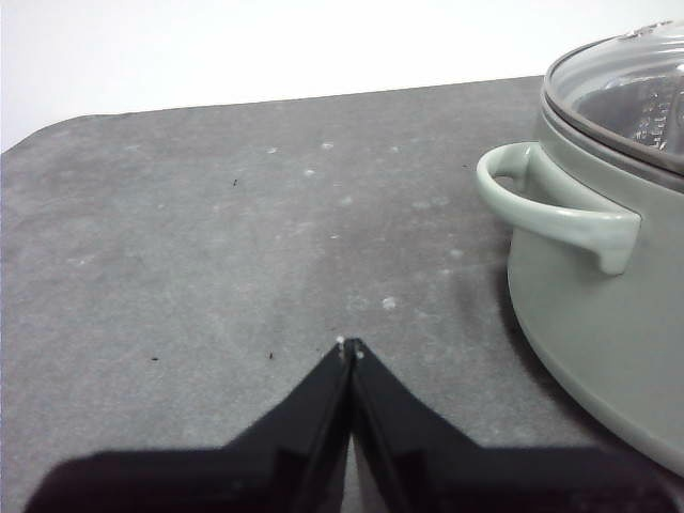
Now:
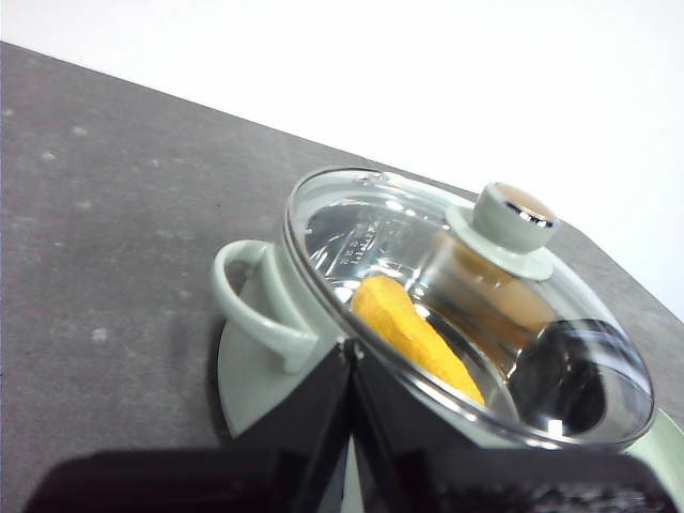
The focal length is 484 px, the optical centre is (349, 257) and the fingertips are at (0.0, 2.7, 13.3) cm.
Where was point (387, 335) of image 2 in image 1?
out of view
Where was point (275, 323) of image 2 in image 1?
[572, 210]
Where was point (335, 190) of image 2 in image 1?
[601, 72]
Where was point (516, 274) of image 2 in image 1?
out of view
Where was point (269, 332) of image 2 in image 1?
[569, 222]
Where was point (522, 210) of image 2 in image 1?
out of view
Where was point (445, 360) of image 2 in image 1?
out of view
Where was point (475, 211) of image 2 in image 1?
out of view
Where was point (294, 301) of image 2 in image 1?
[589, 185]
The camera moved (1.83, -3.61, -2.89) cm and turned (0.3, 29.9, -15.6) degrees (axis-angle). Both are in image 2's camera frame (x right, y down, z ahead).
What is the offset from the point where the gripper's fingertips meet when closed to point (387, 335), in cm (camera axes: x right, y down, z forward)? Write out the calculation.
Same point in image 1: out of view, so can't triangulate
Estimated depth ≈ 32.5 cm
Right of the camera = (x - centre x) * depth / focal length = (387 - 349) * 32.5 / 484 = 2.6 cm
Down from the camera = (y - centre y) * depth / focal length = (335 - 257) * 32.5 / 484 = 5.2 cm
Offset = (right, down, depth) - fingertips = (2.6, 5.2, 32.5) - (0.0, 2.7, 13.3) = (2.6, 2.5, 19.2) cm
Would closing now pinch that exact spot? no
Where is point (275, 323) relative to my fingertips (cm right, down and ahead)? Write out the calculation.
Same point in image 1: (572, 210)
Lens distortion: small
With the camera's turn undone = (572, 210) rotated by (-0.3, -29.9, 15.6) degrees = (312, 240)
Shift in y = 240 - 323 = -83 px
Pixels from centre = 240 - 257 = -17 px
Depth = (focal length * move down - pixels from centre * move ahead) / shift = (484 * (-3.61) - (-17) * (-2.89)) / (-83) = (-1747.24 - 49.13) / (-83) = -1796.37 / (-83) = 21.6 cm
Right of the camera = (x - centre x) * depth / focal length = (275 - 349) * 21.6 / 484 = -3.3 cm
Down from the camera = (y - centre y) * depth / focal length = (323 - 257) * 21.6 / 484 = 2.9 cm
Offset = (right, down, depth) - fingertips = (-3.3, 2.9, 21.6) - (0.0, 2.7, 13.3) = (-3.3, 0.2, 8.3) cm
Would closing now pinch that exact spot? no
